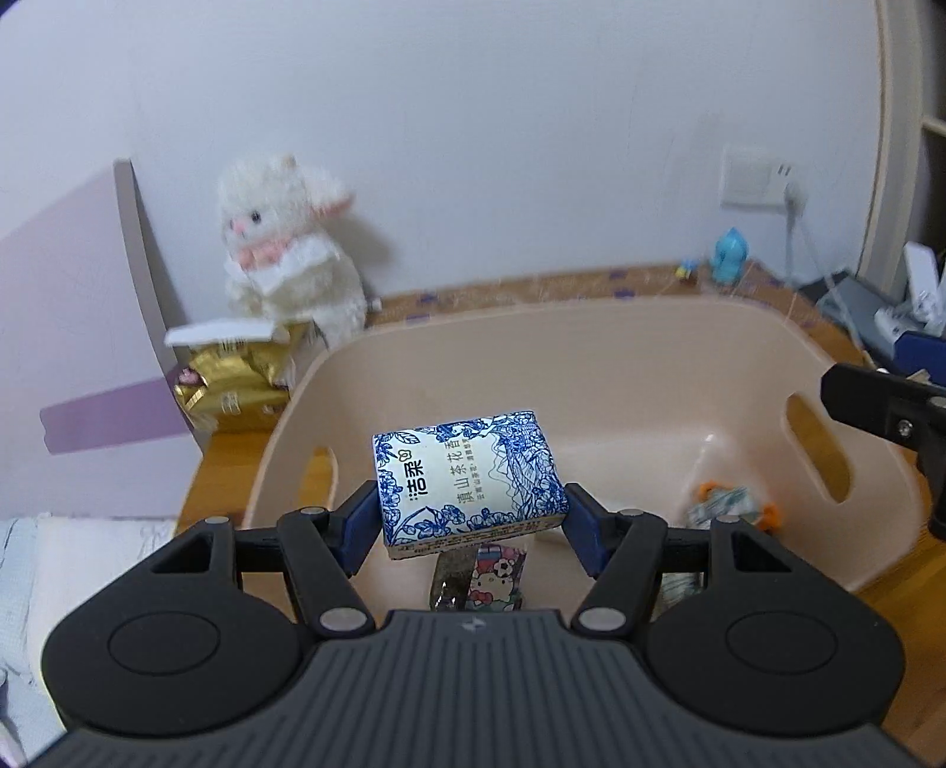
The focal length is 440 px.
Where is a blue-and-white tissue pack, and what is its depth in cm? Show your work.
Location: (458, 484)
Endpoints: (380, 497), (555, 469)
Apparent span = sqrt((555 - 380)**2 + (497 - 469)**2) = 177 px
Physical span ~ 5.9 cm
Depth = focal length * physical span / apparent span = 440 * 5.9 / 177 = 14.7 cm
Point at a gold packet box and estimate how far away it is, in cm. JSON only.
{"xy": [241, 374], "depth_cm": 36.6}
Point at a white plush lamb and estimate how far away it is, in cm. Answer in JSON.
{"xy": [287, 270], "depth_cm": 39.0}
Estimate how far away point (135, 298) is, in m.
0.424
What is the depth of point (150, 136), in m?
0.374
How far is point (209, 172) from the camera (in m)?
0.426
